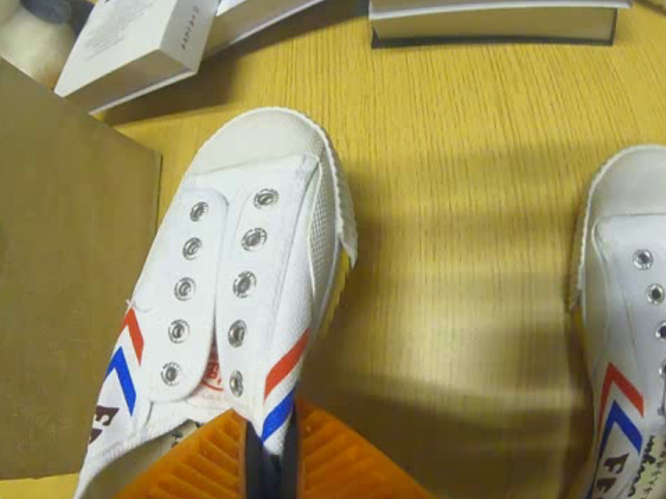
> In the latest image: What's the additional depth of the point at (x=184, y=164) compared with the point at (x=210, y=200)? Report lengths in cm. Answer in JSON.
{"answer_cm": 16.9}
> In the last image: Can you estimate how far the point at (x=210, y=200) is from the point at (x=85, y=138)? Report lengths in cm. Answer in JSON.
{"answer_cm": 16.4}
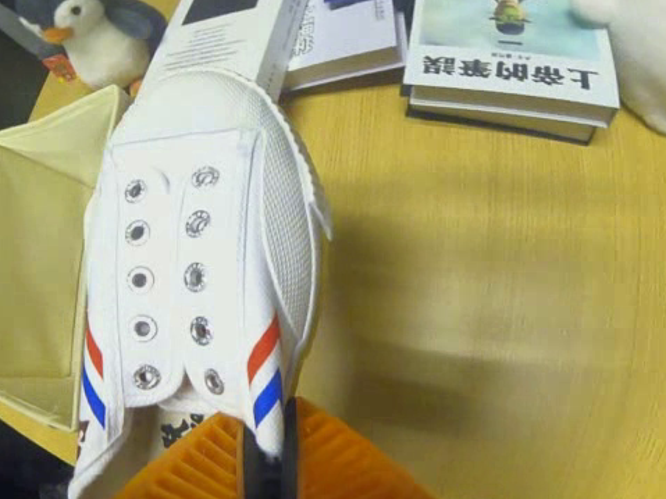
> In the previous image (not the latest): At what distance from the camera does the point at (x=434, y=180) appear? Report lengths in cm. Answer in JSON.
{"answer_cm": 25.8}
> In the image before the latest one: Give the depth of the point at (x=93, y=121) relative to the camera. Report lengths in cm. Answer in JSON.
{"answer_cm": 27.0}
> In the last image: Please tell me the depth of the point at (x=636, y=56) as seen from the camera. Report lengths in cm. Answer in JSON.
{"answer_cm": 26.0}
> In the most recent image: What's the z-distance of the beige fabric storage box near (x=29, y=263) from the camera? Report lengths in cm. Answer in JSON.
{"answer_cm": 39.7}
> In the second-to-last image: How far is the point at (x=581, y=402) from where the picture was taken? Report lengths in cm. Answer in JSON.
{"answer_cm": 20.1}
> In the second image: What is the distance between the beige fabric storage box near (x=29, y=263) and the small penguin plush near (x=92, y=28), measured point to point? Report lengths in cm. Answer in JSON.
{"answer_cm": 30.4}
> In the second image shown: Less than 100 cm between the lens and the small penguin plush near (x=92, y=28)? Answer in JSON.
{"answer": true}
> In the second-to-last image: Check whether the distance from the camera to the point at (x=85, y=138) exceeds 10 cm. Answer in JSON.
{"answer": true}
